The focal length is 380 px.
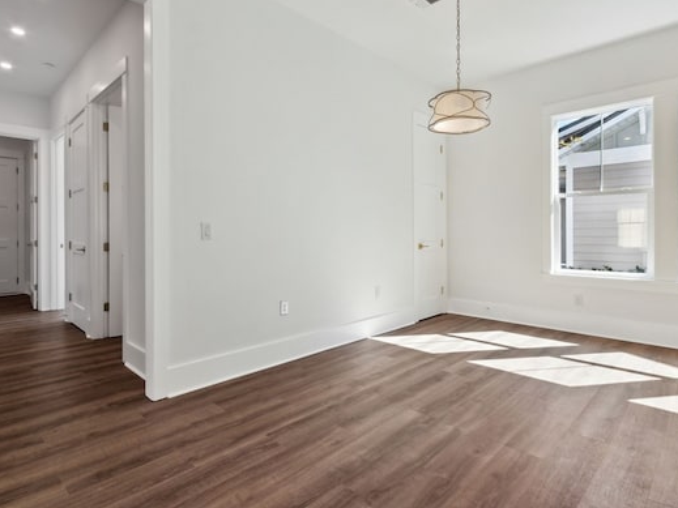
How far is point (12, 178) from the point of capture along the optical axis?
6955 millimetres

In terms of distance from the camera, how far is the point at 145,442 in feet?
6.91

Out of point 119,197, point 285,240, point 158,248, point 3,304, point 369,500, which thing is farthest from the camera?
point 3,304

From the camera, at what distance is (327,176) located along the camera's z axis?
382cm

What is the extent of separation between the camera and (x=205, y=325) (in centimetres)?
290

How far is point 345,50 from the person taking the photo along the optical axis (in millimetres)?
3987

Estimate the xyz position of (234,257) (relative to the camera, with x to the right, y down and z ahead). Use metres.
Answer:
(-0.84, 0.03, 3.07)

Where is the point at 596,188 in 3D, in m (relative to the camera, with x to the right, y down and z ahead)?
(2.96, -0.76, 4.48)

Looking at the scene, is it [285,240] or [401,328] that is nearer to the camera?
[285,240]

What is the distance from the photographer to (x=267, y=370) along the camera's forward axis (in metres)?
3.24

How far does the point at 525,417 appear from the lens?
97.0 inches

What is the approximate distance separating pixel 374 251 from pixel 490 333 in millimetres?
1621

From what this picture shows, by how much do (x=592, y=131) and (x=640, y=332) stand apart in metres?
2.29

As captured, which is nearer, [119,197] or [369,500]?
[369,500]

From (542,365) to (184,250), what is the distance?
3.13 metres

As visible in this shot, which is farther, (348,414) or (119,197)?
(119,197)

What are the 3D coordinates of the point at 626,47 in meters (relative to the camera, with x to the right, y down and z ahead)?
(3.05, -2.20, 4.11)

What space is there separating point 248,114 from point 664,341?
461cm

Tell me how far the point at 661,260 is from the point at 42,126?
26.5 feet

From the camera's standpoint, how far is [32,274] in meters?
6.04

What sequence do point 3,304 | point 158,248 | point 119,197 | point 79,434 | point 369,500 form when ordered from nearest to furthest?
point 369,500 < point 79,434 < point 158,248 < point 119,197 < point 3,304

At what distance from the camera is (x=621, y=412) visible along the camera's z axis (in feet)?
8.36

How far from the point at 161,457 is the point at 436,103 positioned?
278 centimetres
